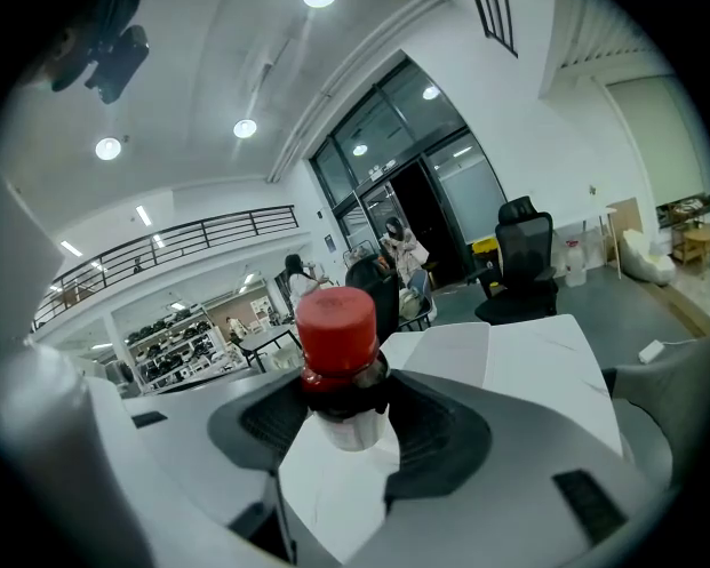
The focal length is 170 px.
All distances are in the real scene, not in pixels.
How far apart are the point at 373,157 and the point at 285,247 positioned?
3.052 meters

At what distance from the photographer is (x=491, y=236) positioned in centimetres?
239.6

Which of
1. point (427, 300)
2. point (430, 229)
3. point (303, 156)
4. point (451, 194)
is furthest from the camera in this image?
point (303, 156)

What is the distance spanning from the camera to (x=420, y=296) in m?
1.614

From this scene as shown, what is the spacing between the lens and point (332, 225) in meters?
4.262

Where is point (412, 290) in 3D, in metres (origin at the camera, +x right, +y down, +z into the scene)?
(0.566, 0.067, 1.666)

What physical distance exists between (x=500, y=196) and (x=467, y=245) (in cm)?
98.2

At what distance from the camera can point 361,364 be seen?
0.067 m

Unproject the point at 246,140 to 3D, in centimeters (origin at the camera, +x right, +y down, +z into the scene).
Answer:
(-288.3, -388.2, 338.0)

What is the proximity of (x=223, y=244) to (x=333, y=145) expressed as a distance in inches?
138.67

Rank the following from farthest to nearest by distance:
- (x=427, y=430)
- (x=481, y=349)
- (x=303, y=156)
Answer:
(x=303, y=156)
(x=481, y=349)
(x=427, y=430)

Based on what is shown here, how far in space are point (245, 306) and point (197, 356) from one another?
4.367 meters

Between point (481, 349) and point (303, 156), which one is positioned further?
point (303, 156)

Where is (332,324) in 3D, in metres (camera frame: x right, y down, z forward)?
(-0.008, 0.015, 0.063)

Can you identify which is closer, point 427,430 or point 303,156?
point 427,430

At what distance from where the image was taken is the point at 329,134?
11.547ft

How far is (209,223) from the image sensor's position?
10.846ft

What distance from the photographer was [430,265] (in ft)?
10.481

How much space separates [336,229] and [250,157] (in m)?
3.523

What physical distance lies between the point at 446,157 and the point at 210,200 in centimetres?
530.0

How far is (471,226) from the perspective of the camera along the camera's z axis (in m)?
2.565

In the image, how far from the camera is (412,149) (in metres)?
2.579

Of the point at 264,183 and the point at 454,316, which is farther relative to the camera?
the point at 264,183
